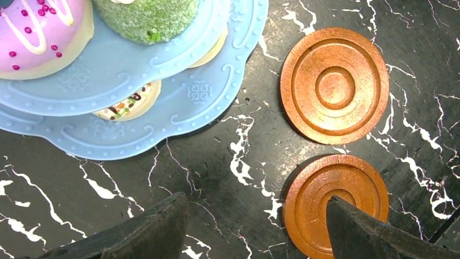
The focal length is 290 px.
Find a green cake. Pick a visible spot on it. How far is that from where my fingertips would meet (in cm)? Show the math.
Where the fingertips would meet: pixel (256, 199), depth: about 14.9 cm
Green cake: pixel (145, 17), depth: about 14.0 cm
Ahead = object depth - fingertip depth = 14.0 - 14.9 = -0.9 cm
Right of the fingertips: about -5.3 cm
Down from the fingertips: about -8.9 cm
Straight-line distance = sqrt(ahead^2 + right^2 + down^2) = sqrt((-0.9)^2 + (-5.3)^2 + (-8.9)^2) = 10.4 cm
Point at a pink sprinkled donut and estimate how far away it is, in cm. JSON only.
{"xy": [27, 30], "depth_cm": 11.9}
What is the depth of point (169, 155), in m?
0.266
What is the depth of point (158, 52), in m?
0.160
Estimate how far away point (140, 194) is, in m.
0.264
